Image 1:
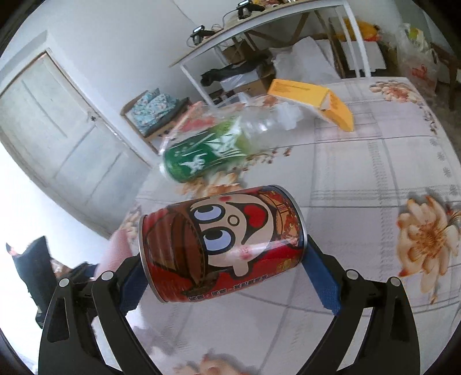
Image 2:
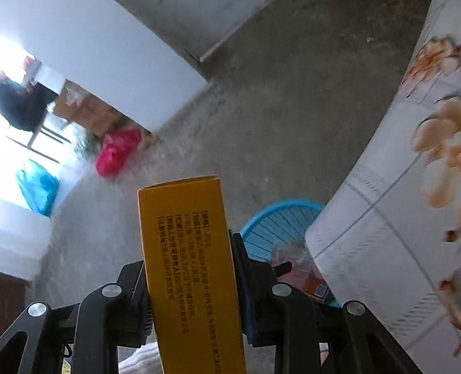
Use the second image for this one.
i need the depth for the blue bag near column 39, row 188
154.9 centimetres
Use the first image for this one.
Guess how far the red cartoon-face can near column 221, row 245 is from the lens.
8.2 centimetres
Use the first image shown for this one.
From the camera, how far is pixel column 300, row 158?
22.7 centimetres
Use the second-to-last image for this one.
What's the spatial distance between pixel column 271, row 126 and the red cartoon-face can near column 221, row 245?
20.9 centimetres
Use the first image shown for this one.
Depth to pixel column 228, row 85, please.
119.7 centimetres
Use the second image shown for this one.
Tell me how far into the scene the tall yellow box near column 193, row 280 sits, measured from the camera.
8.2 centimetres
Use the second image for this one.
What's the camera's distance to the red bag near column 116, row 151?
121.9 centimetres
